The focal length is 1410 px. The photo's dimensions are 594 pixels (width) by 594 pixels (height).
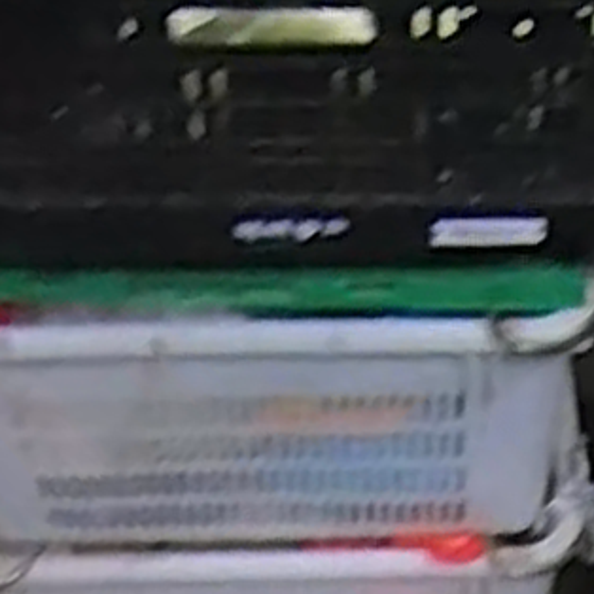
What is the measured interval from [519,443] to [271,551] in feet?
0.855

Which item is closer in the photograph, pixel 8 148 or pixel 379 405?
pixel 8 148

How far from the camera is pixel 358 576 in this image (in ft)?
4.300

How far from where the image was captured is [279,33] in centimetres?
95.2

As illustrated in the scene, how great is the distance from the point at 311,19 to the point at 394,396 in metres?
0.348

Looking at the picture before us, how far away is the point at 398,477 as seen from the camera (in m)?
1.234

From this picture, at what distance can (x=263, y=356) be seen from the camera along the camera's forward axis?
1132 mm

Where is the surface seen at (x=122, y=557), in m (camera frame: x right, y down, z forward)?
(-0.160, 0.240, 1.310)

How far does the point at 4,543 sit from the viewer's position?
4.226 feet

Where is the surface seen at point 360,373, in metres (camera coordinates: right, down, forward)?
(0.051, 0.062, 1.139)

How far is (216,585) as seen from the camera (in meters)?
1.330

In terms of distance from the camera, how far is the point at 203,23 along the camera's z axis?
944mm

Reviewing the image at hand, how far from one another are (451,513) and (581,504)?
13.0 centimetres

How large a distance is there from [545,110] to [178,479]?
48.5cm

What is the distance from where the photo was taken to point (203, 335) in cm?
112.5

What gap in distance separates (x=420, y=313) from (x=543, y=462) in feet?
0.764

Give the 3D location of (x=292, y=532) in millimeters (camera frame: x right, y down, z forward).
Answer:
(-4, 217, 1289)

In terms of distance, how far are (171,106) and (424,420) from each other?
34.9cm

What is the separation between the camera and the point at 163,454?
4.019ft
